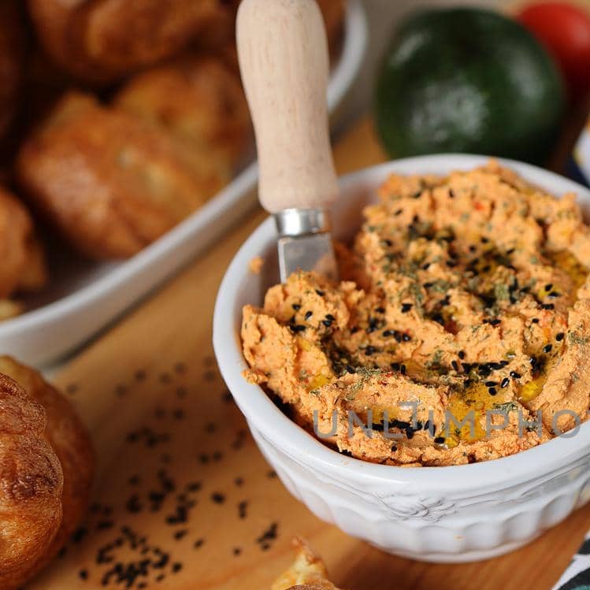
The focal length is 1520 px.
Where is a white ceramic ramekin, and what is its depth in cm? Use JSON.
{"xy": [466, 487], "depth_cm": 34.2}
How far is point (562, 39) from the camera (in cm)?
51.8
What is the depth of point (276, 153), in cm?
37.0
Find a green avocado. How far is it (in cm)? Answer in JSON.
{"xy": [468, 87], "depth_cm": 44.7}
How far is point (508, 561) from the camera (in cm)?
40.3
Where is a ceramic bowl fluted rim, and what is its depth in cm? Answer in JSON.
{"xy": [461, 473], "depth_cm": 34.1}
